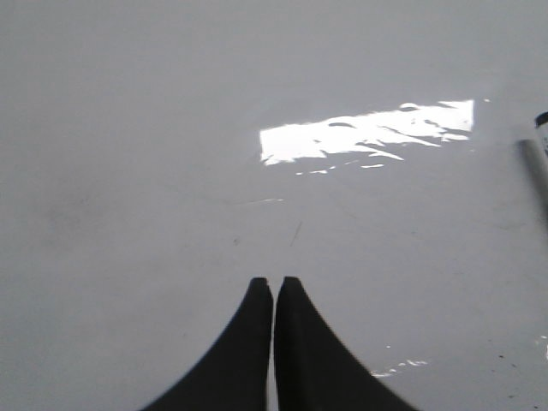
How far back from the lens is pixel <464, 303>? 24.1 centimeters or so.
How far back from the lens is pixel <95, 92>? 27.7 centimeters or so.
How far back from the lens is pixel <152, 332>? 22.7 centimeters or so.
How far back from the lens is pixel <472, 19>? 29.9 centimeters or so.
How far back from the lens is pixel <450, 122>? 27.5 centimeters or so.
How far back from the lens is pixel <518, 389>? 22.8 centimeters or so.
